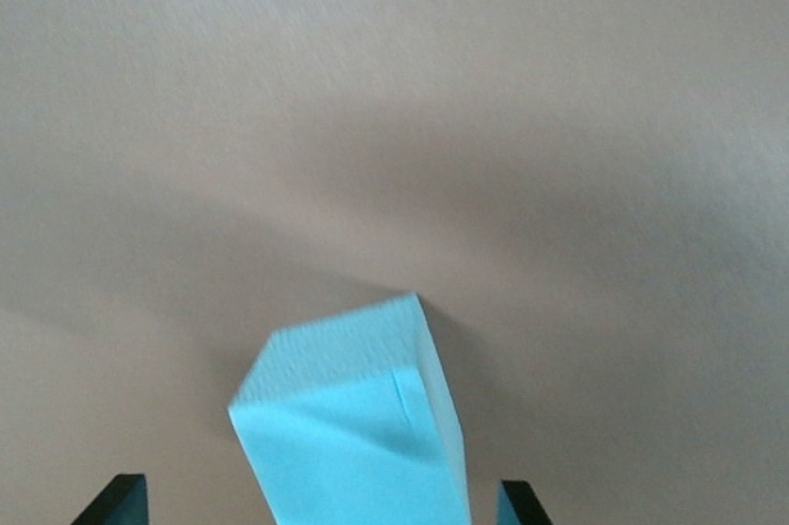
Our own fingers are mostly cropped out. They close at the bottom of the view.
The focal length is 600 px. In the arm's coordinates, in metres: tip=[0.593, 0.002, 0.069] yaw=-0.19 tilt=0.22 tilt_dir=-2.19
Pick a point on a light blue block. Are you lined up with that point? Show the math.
Light blue block: at (344, 419)
Going straight down, the gripper lands at: (331, 476)
Error right in the image ≈ 0.004 m
Error up in the image ≈ 0.020 m
Image right, in the arm's axes = (cos(yaw), sin(yaw)) = (cos(-0.19), sin(-0.19)) = (0.982, -0.189)
Image up, in the arm's axes = (-sin(yaw), cos(yaw)) = (0.189, 0.982)
Move = error right × image right + error up × image up = 0.004 × (0.982, -0.189) + 0.020 × (0.189, 0.982) = (0.008, 0.019) m
Target = tip + move = (0.593, 0.002) + (0.008, 0.019) = (0.601, 0.021) m
Distance to move = √(0.008² + 0.019²) = 0.021 m
Lined up (within 0.02 m)? 0.021 ≥ 0.02, so no
